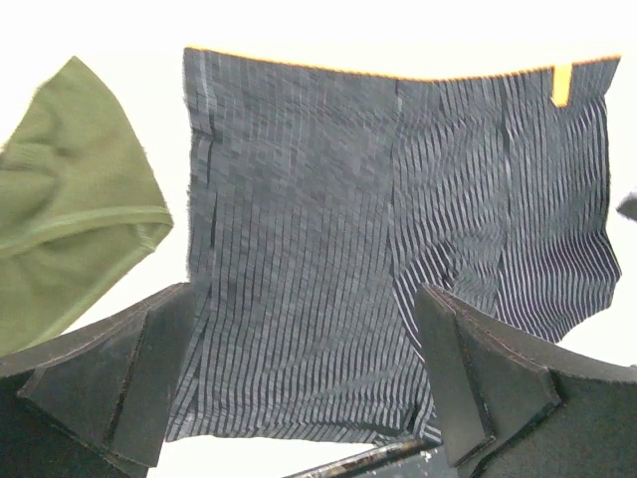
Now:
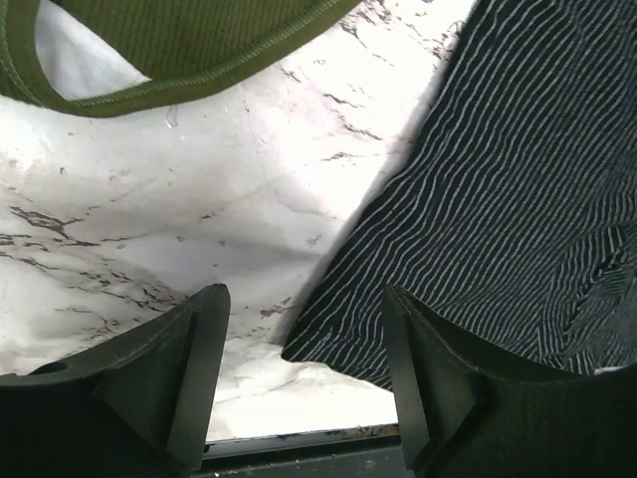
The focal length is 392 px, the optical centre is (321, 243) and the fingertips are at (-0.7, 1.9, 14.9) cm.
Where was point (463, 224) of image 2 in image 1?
[271, 301]
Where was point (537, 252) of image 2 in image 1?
[363, 295]
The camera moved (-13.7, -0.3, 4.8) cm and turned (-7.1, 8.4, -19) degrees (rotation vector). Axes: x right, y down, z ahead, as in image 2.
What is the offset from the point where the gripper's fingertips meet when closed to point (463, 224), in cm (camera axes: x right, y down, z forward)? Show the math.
Same point in image 1: (271, 301)
Lens distortion: small
Without the rotation = (271, 301) rotated by (7.1, -8.4, 19) degrees = (204, 224)
Shift in x = 204 - 463 = -259 px
Pixels from centre = 204 - 321 = -117 px
Depth = (focal length · move right - pixels from centre · move ahead) / shift = (392 · (-13.7) - (-117) · 4.8) / (-259) = (-5370.4 - (-561.6)) / (-259) = -4808.8 / (-259) = 18.6 cm
Right of the camera = (x - centre x) · depth / focal length = (463 - 321) · 18.6 / 392 = 6.7 cm
Down from the camera = (y - centre y) · depth / focal length = (224 - 243) · 18.6 / 392 = -0.9 cm
Offset = (right, down, depth) - fingertips = (6.7, -0.9, 18.6) - (-0.7, 1.9, 14.9) = (7.4, -2.8, 3.7) cm
Is that point where the fingertips would close? no
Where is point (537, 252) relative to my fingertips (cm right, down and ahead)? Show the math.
Same point in image 1: (363, 295)
Lens distortion: small
Without the rotation = (363, 295) rotated by (7.1, -8.4, 19) degrees = (295, 248)
Shift in x = 295 - 537 = -242 px
Pixels from centre = 295 - 321 = -26 px
Depth = (focal length · move right - pixels from centre · move ahead) / shift = (392 · (-13.7) - (-26) · 4.8) / (-242) = (-5370.4 - (-124.8)) / (-242) = -5245.6 / (-242) = 21.7 cm
Right of the camera = (x - centre x) · depth / focal length = (537 - 321) · 21.7 / 392 = 12.0 cm
Down from the camera = (y - centre y) · depth / focal length = (252 - 243) · 21.7 / 392 = 0.5 cm
Offset = (right, down, depth) - fingertips = (12.0, 0.5, 21.7) - (-0.7, 1.9, 14.9) = (12.7, -1.4, 6.8) cm
Is that point where the fingertips would close? no
